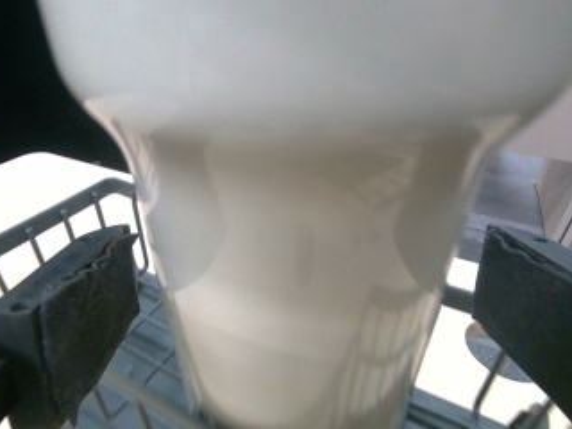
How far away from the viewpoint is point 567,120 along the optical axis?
1.310 metres

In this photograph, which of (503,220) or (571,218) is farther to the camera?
(503,220)

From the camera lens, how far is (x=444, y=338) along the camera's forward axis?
0.869ft

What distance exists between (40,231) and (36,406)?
15.9 centimetres

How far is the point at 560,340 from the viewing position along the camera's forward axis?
74mm

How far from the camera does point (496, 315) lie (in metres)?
0.090

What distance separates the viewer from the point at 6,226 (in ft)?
1.158

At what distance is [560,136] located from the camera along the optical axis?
1.342 meters

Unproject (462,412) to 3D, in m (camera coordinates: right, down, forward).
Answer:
(0.080, 0.090, 0.181)

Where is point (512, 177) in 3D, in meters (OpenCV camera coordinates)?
(1.152, -0.187, 2.029)

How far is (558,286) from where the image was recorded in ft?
0.243

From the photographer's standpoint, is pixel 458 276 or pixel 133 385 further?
pixel 458 276

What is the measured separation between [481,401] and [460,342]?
0.148 feet

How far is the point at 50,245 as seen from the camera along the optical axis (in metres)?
0.332

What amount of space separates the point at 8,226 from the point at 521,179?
2.220 meters

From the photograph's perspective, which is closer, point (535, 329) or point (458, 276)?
point (535, 329)

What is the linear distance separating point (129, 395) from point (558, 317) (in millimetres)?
112
